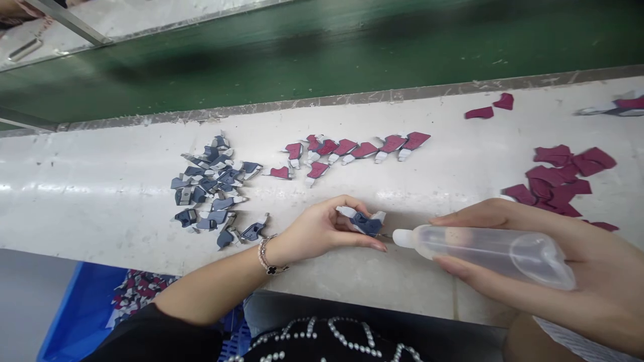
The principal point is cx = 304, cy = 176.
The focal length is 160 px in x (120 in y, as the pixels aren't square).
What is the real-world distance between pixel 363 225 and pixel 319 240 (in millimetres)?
57

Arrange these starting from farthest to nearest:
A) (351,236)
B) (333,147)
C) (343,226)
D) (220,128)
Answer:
(220,128), (333,147), (343,226), (351,236)

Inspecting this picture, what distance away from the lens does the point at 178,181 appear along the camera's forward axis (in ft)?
0.994

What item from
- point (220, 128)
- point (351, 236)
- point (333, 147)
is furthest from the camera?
point (220, 128)

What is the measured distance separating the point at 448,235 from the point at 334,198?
110 millimetres

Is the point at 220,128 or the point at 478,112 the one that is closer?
the point at 478,112

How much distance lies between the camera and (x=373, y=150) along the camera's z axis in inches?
9.39

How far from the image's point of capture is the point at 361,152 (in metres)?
0.243

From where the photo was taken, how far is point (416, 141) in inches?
9.07

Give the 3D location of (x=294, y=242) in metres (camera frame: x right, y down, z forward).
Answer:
(-0.012, 0.101, 0.183)

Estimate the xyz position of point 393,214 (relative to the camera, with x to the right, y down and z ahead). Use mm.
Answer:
(128, 73, 228)

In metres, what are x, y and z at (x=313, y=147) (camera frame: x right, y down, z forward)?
(0.014, -0.065, 0.262)

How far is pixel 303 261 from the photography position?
237 millimetres

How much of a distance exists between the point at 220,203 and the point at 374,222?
0.243 meters

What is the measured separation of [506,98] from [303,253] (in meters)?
0.403

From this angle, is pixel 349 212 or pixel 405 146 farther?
pixel 405 146

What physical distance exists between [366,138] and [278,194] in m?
0.194

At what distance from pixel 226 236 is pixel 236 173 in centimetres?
13.7

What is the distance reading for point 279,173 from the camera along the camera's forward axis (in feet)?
0.859

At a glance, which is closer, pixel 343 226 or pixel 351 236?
pixel 351 236

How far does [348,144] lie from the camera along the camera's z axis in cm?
24.6

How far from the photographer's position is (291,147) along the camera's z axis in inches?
10.53

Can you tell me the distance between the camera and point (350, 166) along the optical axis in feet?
0.844
